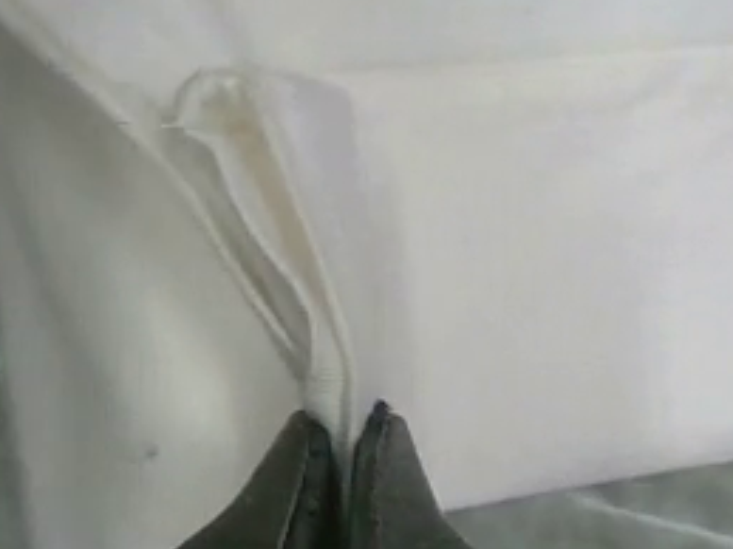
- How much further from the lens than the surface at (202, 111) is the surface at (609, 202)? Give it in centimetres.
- Behind the surface at (202, 111), at a greater camera distance, sits the surface at (609, 202), by 6.3 centimetres.
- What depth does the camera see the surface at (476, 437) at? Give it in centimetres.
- The camera is separated from the surface at (476, 437) by 26.4 centimetres.
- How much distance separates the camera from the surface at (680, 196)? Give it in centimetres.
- The estimated depth of the surface at (680, 196) from the camera is 26.5 centimetres.
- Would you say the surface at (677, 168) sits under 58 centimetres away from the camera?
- yes
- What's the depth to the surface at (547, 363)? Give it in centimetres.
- Relative to the camera, the surface at (547, 363) sits at a depth of 26.5 centimetres.
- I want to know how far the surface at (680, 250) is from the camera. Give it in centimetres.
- The surface at (680, 250) is at a depth of 26.8 centimetres.
